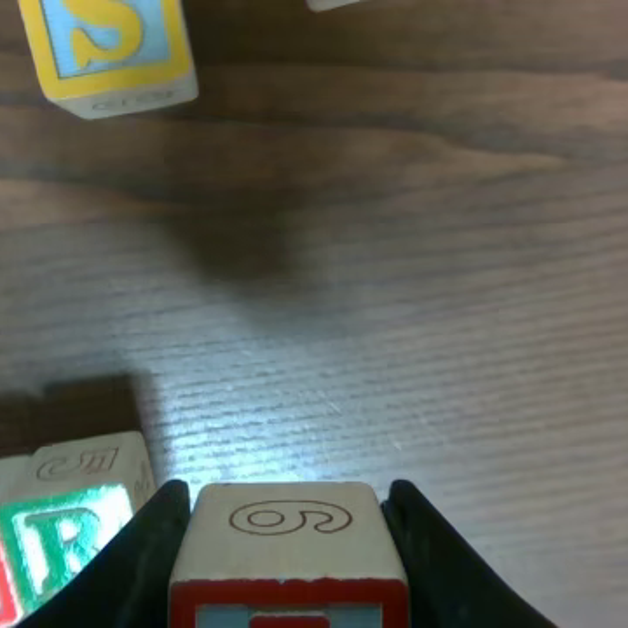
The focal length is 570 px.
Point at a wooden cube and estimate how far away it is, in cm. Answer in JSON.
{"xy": [285, 545], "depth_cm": 7.4}
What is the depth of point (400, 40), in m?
0.142
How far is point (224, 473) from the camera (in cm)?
16.3
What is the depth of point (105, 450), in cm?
14.7
